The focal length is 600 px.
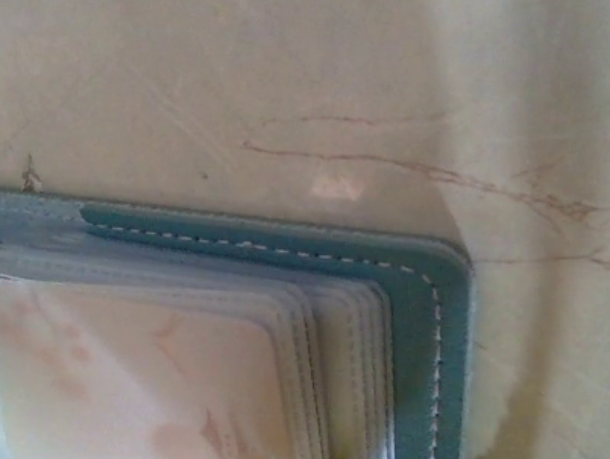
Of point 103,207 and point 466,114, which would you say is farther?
point 103,207

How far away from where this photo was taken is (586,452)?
0.243 ft

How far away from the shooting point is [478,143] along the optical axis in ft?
0.205

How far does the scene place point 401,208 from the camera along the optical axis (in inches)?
2.75

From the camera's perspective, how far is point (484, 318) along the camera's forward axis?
0.235ft

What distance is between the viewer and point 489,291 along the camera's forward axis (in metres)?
0.070

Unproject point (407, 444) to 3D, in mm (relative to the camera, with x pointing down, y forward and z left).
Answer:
(30, 80, -14)

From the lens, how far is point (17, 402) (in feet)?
0.324

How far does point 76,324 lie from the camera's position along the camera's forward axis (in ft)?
0.282

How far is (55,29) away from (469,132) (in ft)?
0.181

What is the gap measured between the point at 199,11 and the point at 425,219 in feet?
0.114

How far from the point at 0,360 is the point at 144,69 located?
0.056 meters

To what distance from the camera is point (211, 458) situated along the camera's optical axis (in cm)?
8.8

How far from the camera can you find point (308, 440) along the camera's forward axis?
0.265 ft

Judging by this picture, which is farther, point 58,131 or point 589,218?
point 58,131

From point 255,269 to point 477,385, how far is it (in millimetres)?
33

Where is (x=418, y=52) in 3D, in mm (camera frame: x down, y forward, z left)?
(-17, 61, -11)

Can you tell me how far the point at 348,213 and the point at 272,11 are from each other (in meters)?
0.024

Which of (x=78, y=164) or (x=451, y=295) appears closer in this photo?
(x=451, y=295)

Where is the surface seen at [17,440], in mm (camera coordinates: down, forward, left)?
(38, 103, 52)
